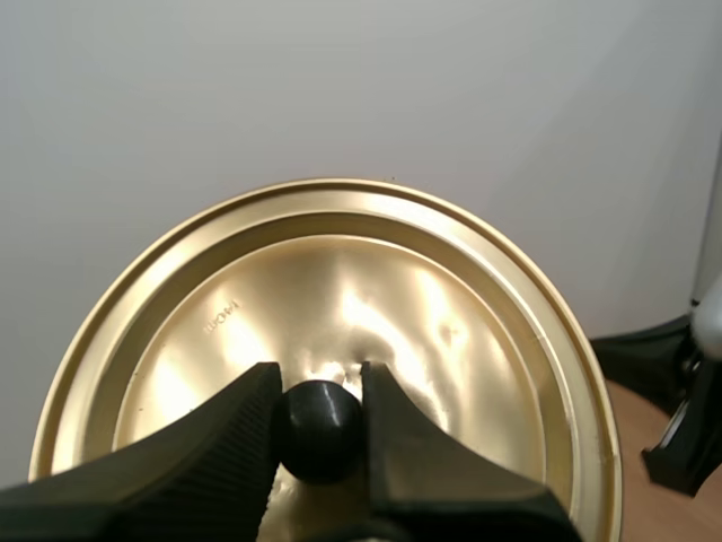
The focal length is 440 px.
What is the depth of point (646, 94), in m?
0.53
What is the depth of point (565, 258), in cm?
56.6
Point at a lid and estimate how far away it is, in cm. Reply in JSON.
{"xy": [319, 277], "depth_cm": 16.0}
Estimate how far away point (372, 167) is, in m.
0.40
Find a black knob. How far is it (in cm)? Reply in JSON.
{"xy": [317, 422], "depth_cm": 11.4}
